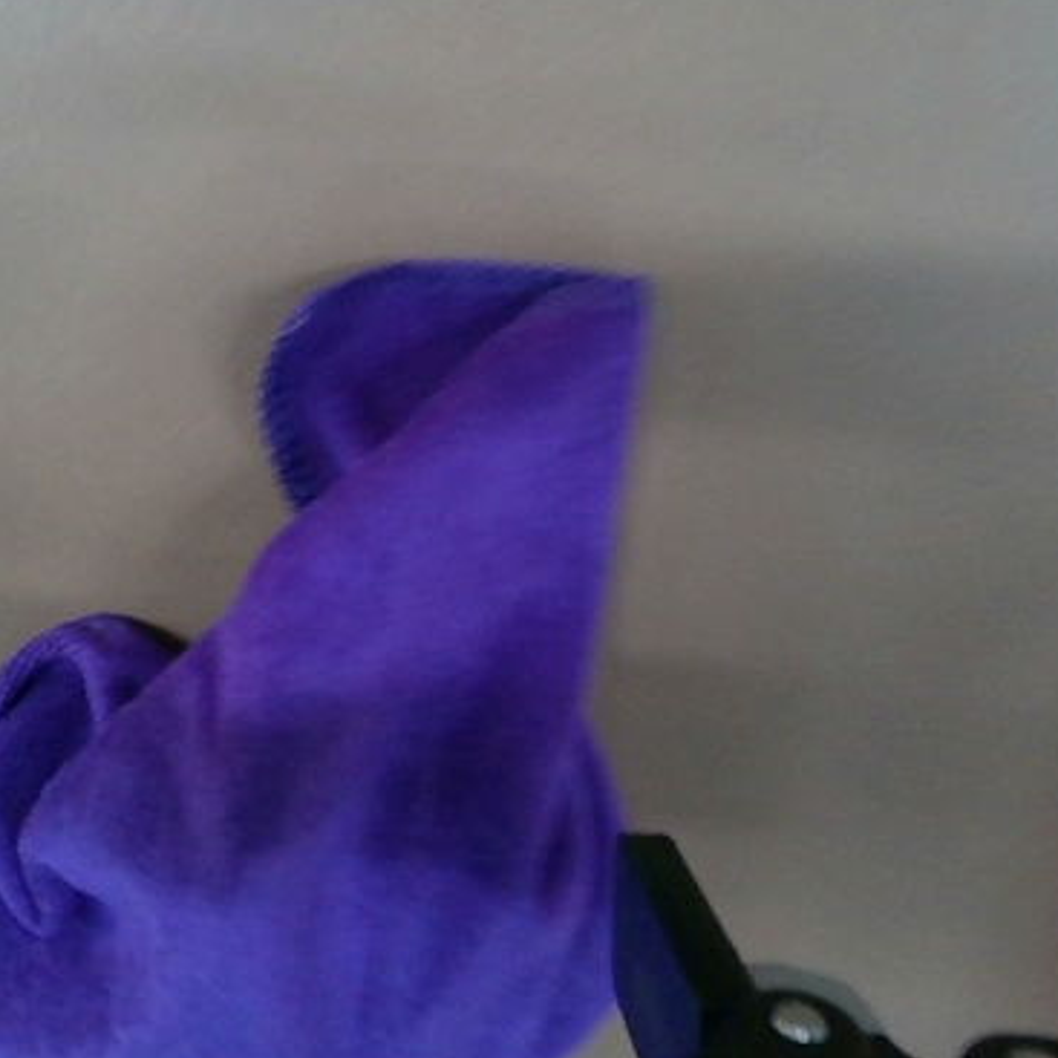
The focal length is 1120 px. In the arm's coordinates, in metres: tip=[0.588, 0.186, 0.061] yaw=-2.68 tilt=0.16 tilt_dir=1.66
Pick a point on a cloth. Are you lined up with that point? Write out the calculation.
Cloth: at (289, 863)
Spot straight below the gripper: (316, 746)
Offset right in the image ≈ -0.004 m
Offset up in the image ≈ -0.021 m
Image right, in the arm's axes = (cos(yaw), sin(yaw)) = (cos(-2.68), sin(-2.68)) = (-0.895, -0.445)
Image up, in the arm's axes = (-sin(yaw), cos(yaw)) = (0.445, -0.895)
Move = offset right × image right + offset up × image up = -0.004 × (-0.895, -0.445) + (-0.021) × (0.445, -0.895) = (-0.006, 0.021) m
Goal = tip + move = (0.588, 0.186) + (-0.006, 0.021) = (0.582, 0.207) m
Distance to move = √((-0.006)² + 0.021²) = 0.022 m
Lined up (within 0.02 m)? 0.022 ≥ 0.02, so no
